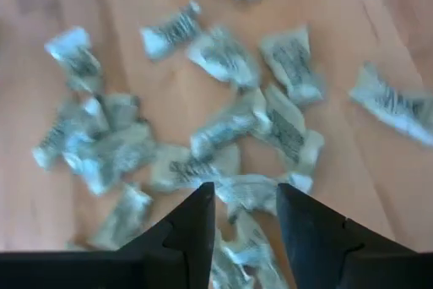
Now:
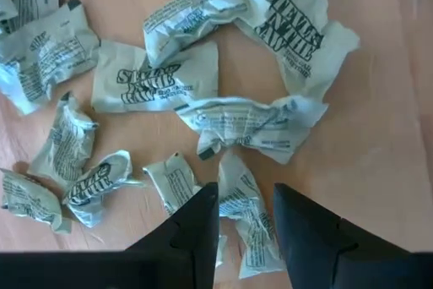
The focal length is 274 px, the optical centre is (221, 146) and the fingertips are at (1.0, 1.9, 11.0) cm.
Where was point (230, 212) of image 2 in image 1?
[249, 260]
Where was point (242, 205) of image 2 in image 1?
[257, 254]
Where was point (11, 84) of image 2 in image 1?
[92, 173]
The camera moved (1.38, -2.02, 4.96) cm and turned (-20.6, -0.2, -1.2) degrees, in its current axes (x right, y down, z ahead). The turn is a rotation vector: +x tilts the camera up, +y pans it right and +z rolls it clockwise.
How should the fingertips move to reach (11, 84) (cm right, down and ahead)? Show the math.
Same point in image 1: (92, 173)
Lens distortion: small
Without the rotation = (92, 173) rotated by (20.6, 0.2, 1.2) degrees = (90, 70)
Disparity in x = 90 - 11 = 79 px
Pixels from centre = 90 - 221 = -131 px
Depth = (focal length · move right - pixels from centre · move ahead) / disparity = (274 · 1.38 - (-131) · 4.96) / 79 = (378.12 - (-649.76)) / 79 = 1027.88 / 79 = 13.0 cm
Right of the camera = (x - centre x) · depth / focal length = (11 - 221) · 13.0 / 274 = -10.0 cm
Down from the camera = (y - centre y) · depth / focal length = (84 - 146) · 13.0 / 274 = -2.9 cm
From the fingertips = (right, down, depth) - fingertips = (-10.0, -2.9, 13.0) - (1.0, 1.9, 11.0) = (-11.0, -4.8, 2.0) cm
Between the fingers? no
